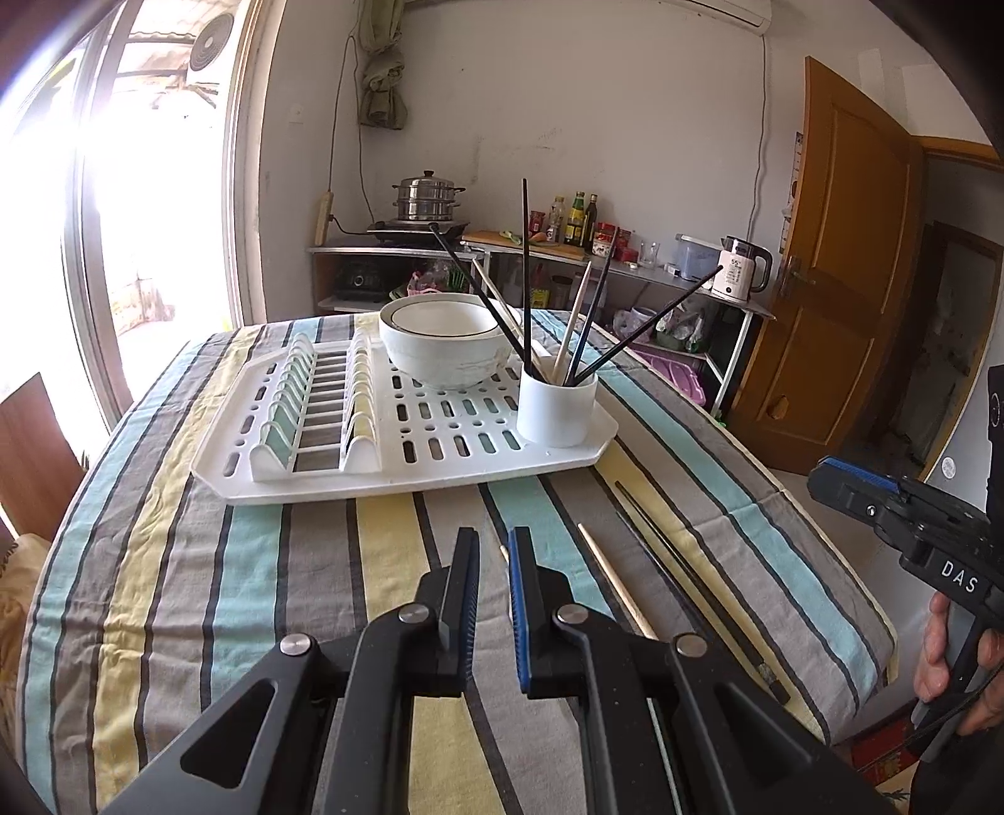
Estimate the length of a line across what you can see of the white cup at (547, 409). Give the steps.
Physical span ≈ 6.6 cm
Edges: (518, 407), (592, 412)
Span in the image = sqrt((592 - 518)^2 + (412 - 407)^2) = 74 px
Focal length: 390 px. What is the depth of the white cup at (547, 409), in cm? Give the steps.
Distance = focal length * physical span / span in the image = 390 * 6.6 / 74 = 34.8 cm
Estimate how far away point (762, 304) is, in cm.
121.0
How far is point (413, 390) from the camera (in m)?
0.408
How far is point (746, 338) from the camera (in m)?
1.292
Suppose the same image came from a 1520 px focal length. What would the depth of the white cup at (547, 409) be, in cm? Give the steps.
Distance = focal length * physical span / span in the image = 1520 * 6.6 / 74 = 135.6 cm
